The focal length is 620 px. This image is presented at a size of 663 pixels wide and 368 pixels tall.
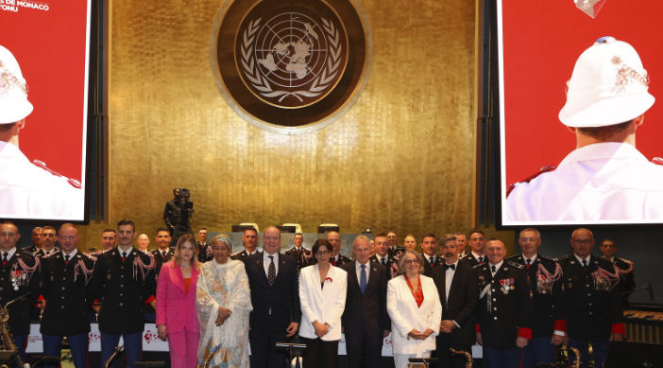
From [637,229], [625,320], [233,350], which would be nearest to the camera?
[233,350]

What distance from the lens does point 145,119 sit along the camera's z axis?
11295mm

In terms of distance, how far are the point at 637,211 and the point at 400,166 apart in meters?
4.11

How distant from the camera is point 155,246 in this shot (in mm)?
11372

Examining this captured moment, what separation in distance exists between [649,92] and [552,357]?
4758 millimetres

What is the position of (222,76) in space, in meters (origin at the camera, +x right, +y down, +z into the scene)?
(-2.02, -1.99, 11.45)

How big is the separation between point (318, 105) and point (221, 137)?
1905 mm

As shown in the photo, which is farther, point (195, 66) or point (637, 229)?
point (195, 66)

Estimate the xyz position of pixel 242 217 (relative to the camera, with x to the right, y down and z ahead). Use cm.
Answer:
(-166, 61, 1146)

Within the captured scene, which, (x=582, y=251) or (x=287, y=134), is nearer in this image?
(x=582, y=251)

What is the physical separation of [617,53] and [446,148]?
3.44m

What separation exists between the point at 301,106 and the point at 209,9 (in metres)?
2.44

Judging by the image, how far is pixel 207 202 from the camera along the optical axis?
1136cm

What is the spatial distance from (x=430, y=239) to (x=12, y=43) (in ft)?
23.2

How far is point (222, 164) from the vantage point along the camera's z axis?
11.5 m

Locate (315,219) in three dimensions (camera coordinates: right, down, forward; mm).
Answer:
(-292, 647, 11475)

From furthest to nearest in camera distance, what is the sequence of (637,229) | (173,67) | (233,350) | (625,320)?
(173,67), (637,229), (625,320), (233,350)

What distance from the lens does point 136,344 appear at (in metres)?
5.60

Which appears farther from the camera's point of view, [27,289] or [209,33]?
[209,33]

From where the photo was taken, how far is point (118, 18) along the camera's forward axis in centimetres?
1122

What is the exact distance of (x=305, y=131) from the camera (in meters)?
11.6

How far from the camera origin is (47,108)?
32.6 ft

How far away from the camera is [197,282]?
5200 millimetres
